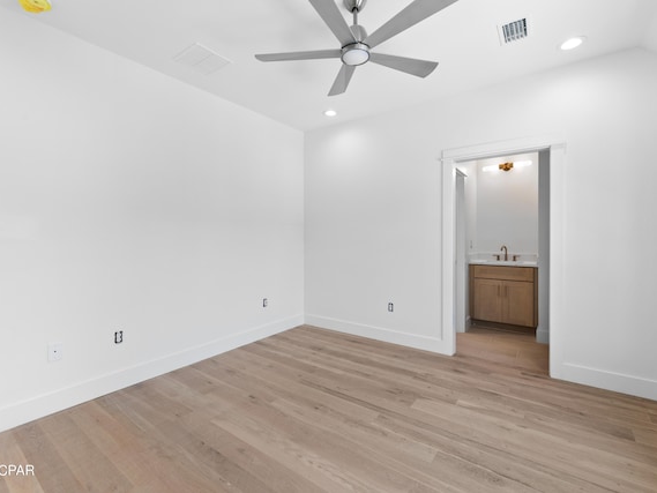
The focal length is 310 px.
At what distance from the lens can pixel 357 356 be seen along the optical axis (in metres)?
3.36

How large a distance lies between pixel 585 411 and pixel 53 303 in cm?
397

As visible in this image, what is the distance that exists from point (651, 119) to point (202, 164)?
12.8 feet

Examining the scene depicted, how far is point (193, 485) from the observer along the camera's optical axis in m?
1.58

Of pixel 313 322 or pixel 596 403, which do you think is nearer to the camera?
pixel 596 403

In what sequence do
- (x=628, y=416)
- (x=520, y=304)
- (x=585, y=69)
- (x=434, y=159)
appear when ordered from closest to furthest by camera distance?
(x=628, y=416), (x=585, y=69), (x=434, y=159), (x=520, y=304)

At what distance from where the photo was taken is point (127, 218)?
265 cm

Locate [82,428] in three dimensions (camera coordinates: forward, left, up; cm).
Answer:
(204, 164, -122)

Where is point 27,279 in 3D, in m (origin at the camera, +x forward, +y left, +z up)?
(2.12, 2.11, -0.23)

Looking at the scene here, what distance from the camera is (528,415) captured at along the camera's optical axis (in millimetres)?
2261

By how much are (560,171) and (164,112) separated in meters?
3.65

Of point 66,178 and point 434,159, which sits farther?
point 434,159

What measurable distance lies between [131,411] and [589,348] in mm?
3739

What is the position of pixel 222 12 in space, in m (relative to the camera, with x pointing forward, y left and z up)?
(2.10, 0.72, 1.59)

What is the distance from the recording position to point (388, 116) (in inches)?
150

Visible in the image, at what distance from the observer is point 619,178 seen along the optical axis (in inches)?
102

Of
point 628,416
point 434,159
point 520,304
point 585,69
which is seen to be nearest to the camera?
point 628,416

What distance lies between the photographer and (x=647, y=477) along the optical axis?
1.68m

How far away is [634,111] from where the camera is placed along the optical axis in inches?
100

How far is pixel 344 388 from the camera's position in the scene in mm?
2639

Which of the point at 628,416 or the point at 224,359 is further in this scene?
the point at 224,359

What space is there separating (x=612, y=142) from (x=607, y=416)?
2.12 m

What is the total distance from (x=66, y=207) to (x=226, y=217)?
56.9 inches
